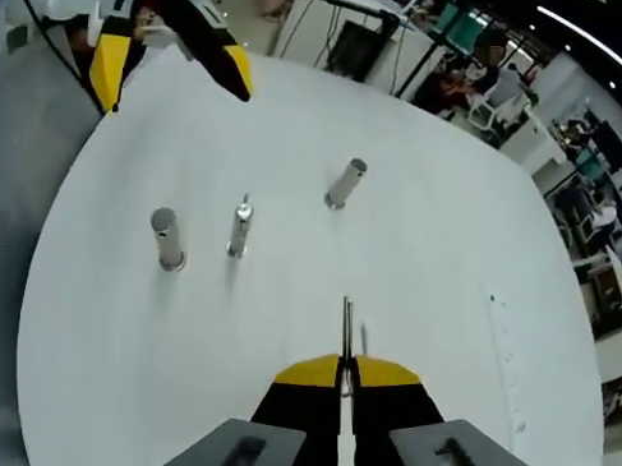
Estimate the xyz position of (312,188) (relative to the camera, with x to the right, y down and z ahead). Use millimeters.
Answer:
(1, -53, 321)

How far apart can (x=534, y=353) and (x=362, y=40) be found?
95.81 inches

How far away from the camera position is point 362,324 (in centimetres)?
25.0

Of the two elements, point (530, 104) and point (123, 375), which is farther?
point (530, 104)

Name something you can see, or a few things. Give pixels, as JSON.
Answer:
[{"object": "slim wire held cotter", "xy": [348, 328]}]

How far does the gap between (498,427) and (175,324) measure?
400 mm

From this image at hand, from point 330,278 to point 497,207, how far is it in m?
0.455

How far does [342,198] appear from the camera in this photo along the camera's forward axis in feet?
0.996

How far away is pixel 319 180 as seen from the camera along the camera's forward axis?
1.089 ft

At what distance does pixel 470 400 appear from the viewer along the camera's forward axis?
236 millimetres

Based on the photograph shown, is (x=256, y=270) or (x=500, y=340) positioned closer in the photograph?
(x=256, y=270)

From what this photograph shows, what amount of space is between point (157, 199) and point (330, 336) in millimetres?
216

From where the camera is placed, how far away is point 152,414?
14.8cm

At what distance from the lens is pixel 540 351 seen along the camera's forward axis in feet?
1.043

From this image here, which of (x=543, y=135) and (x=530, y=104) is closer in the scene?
(x=543, y=135)

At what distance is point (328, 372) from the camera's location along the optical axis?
9.3cm

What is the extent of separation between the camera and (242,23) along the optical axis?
7.914 feet

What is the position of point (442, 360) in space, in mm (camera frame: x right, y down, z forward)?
(146, 145, 255)
